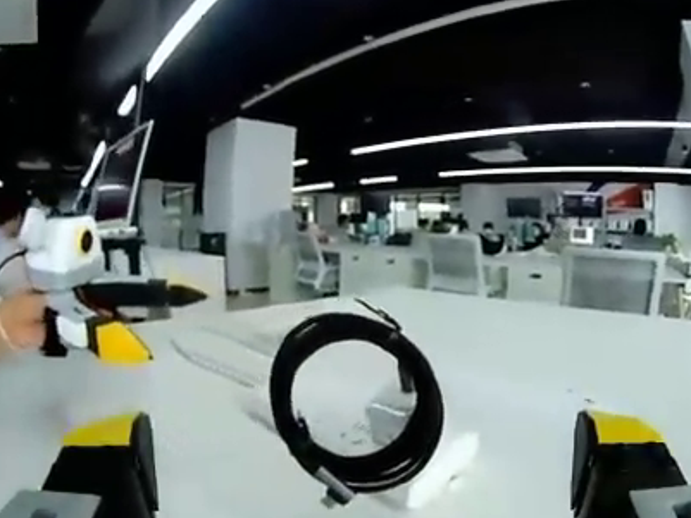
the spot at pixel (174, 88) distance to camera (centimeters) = 382
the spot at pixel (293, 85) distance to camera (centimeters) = 389
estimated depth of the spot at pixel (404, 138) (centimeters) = 485
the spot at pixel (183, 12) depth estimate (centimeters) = 215
